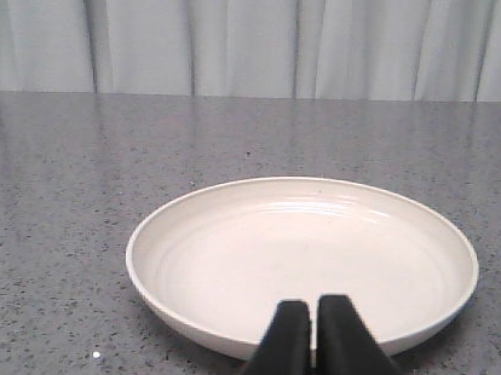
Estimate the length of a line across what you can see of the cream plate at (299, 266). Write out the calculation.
Real size ≈ 19.0 cm
Opposite edges: (130, 272), (476, 260)
Size in pixels = √((476 − 130)² + (272 − 260)²) = 346 px
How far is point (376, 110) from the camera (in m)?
0.742
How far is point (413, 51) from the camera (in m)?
0.782
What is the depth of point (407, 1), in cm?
75.9
